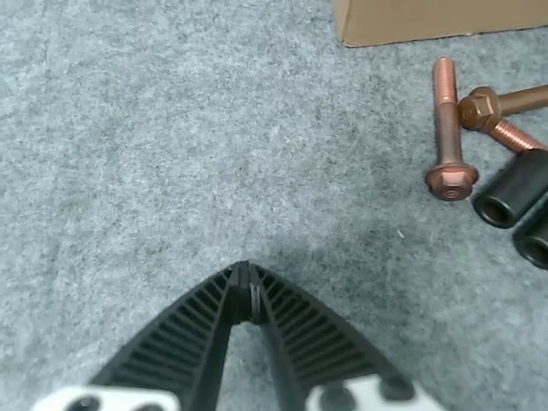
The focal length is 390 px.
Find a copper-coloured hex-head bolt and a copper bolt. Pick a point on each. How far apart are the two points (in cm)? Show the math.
Copper-coloured hex-head bolt: at (482, 107), depth ≈ 17.2 cm
Copper bolt: at (515, 139), depth ≈ 17.6 cm
Gap in the image plane ≈ 2.2 cm
Depth gap = 17.6 - 17.2 = 0.4 cm
Straight-line distance = sqrt(gap in the image plane^2 + depth gap^2) = sqrt(2.2^2 + 0.4^2) = 2.2 cm
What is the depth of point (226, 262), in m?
0.17
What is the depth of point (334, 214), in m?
0.17
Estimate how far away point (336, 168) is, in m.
0.18
